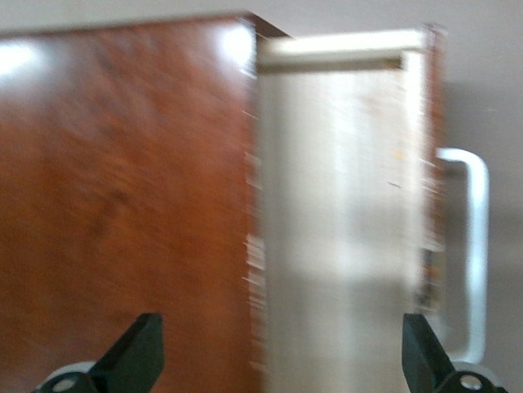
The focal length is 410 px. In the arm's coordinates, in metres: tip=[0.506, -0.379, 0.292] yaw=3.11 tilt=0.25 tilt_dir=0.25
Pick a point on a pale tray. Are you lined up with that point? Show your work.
Pale tray: at (337, 226)
Going straight down, the gripper lands at: (344, 217)
Error right in the picture ≈ -0.005 m
Error up in the picture ≈ -0.007 m
Picture right, in the arm's axes = (cos(yaw), sin(yaw)) = (cos(3.11), sin(3.11)) = (-1.000, 0.032)
Picture up, in the arm's axes = (-sin(yaw), cos(yaw)) = (-0.032, -1.000)
Move = error right * picture right + error up * picture up = -0.005 * (-1.000, 0.032) + (-0.007) * (-0.032, -1.000) = (0.005, 0.007) m
Goal = tip + move = (0.506, -0.379) + (0.005, 0.007) = (0.511, -0.372) m
Distance to move = sqrt(0.005^2 + 0.007^2) = 0.009 m
Lined up (within 0.02 m)? 0.009 < 0.02, so yes
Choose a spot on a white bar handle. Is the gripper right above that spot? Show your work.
White bar handle: at (475, 248)
Going straight down, the gripper lands at: (344, 217)
Error right in the picture ≈ 0.118 m
Error up in the picture ≈ -0.066 m
Picture right, in the arm's axes = (cos(yaw), sin(yaw)) = (cos(3.11), sin(3.11)) = (-1.000, 0.032)
Picture up, in the arm's axes = (-sin(yaw), cos(yaw)) = (-0.032, -1.000)
Move = error right * picture right + error up * picture up = 0.118 * (-1.000, 0.032) + (-0.066) * (-0.032, -1.000) = (-0.116, 0.070) m
Goal = tip + move = (0.506, -0.379) + (-0.116, 0.070) = (0.390, -0.309) m
Distance to move = sqrt((-0.116)^2 + 0.070^2) = 0.135 m
Lined up (within 0.02 m)? 0.135 >= 0.02, so no
